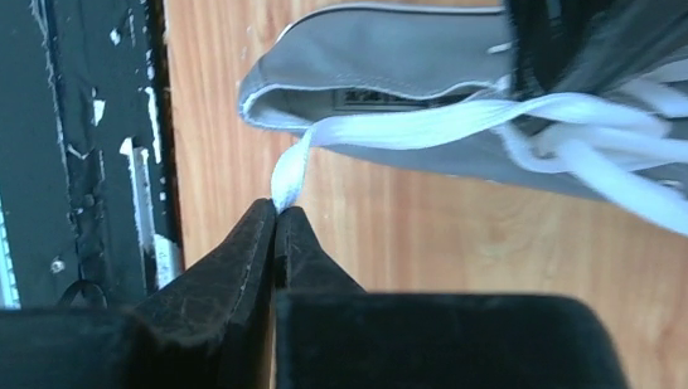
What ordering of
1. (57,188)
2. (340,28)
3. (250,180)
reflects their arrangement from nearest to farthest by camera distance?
1. (340,28)
2. (250,180)
3. (57,188)

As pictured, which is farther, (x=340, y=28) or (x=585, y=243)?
(x=585, y=243)

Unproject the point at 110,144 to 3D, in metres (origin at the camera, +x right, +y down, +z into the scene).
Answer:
(-0.136, -0.029, 0.302)

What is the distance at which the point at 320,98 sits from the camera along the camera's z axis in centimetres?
21.1

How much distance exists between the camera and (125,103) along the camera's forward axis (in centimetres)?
29.3

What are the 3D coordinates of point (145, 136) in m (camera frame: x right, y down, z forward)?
(-0.113, -0.033, 0.297)

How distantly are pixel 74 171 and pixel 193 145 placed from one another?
8.1 cm

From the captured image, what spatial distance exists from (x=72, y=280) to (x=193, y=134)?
129 millimetres

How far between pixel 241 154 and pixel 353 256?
0.265 feet

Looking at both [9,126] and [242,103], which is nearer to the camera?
[242,103]

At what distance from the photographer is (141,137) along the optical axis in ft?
0.98

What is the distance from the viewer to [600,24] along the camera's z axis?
12.6cm

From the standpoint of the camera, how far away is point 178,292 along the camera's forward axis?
8.7cm

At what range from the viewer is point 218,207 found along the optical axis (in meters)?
0.30

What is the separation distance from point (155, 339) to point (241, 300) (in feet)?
0.14

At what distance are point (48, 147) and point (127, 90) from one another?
6.6 centimetres

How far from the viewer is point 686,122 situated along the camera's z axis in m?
0.20

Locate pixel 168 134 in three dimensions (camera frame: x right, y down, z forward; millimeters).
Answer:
(-99, -34, 296)

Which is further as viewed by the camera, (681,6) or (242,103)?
(242,103)

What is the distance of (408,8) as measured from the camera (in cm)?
24.3

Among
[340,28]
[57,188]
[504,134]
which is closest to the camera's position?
[504,134]

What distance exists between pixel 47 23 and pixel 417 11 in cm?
20.6

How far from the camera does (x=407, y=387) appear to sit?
32 millimetres
